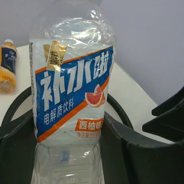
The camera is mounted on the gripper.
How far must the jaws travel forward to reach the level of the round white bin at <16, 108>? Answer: 3.1 cm
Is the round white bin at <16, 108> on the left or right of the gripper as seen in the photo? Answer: Left
